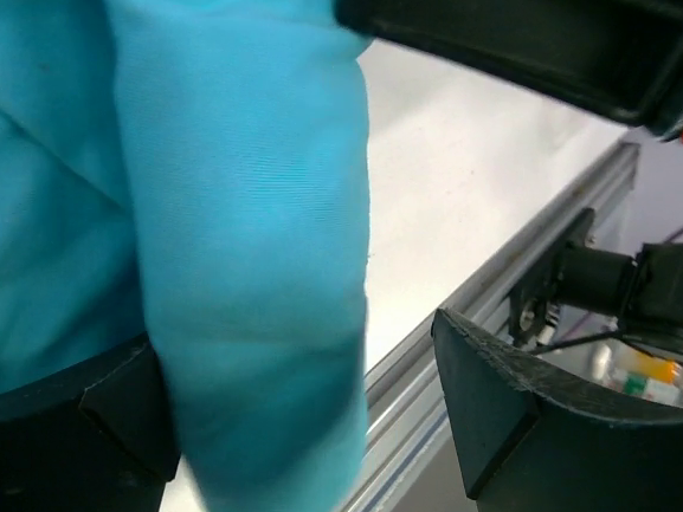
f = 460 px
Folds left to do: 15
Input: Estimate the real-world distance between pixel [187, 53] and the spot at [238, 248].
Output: 4.3 cm
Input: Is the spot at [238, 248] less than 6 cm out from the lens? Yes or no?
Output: no
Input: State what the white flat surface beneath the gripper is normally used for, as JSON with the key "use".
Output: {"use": "supporting objects as a work surface"}
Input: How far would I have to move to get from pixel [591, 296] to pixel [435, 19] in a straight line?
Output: 39.5 cm
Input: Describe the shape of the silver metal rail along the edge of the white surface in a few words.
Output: Long, straight and grooved
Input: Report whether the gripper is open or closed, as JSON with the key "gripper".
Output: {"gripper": "open"}
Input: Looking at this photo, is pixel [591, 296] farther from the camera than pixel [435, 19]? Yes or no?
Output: yes
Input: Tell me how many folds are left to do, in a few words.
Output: 15 folds
